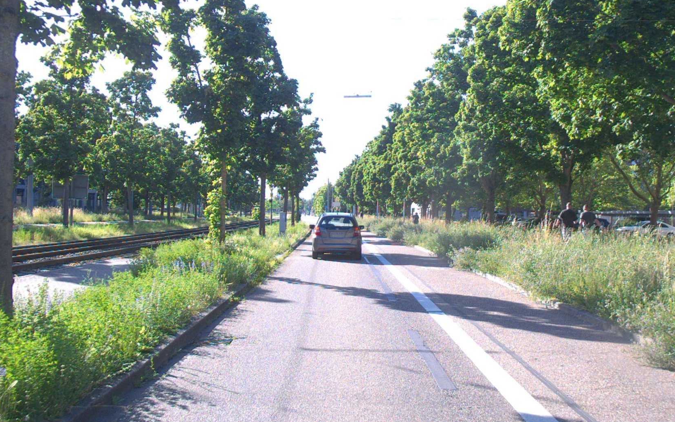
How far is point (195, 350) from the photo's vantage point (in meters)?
7.58

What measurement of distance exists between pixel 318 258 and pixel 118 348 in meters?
15.7

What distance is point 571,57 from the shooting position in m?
17.7

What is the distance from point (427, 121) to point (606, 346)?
3374 cm

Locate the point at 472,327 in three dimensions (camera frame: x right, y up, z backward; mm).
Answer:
(1875, -1539, -9088)

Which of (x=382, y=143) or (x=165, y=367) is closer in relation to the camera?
(x=165, y=367)

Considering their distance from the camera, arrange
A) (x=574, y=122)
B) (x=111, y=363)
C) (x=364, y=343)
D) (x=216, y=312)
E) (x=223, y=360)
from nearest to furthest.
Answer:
(x=111, y=363) → (x=223, y=360) → (x=364, y=343) → (x=216, y=312) → (x=574, y=122)

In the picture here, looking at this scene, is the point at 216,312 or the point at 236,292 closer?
the point at 216,312

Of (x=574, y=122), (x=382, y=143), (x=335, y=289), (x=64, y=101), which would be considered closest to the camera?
(x=335, y=289)

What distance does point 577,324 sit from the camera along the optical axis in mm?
9337

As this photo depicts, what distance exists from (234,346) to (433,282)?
7.74 meters

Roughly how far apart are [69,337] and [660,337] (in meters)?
5.78

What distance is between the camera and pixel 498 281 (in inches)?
596

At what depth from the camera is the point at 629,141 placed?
83.9 feet

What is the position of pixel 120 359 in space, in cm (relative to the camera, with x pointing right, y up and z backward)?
(-196, -128, -601)

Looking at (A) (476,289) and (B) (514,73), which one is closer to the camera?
(A) (476,289)

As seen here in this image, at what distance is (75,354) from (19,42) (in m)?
3.00

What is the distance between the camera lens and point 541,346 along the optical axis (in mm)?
7761

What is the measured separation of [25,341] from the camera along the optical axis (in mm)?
5481

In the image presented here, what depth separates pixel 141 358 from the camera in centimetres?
640

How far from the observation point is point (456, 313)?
33.6ft

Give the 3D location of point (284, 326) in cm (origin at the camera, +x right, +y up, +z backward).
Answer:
(-73, -152, -905)

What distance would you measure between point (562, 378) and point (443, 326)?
2.96 meters
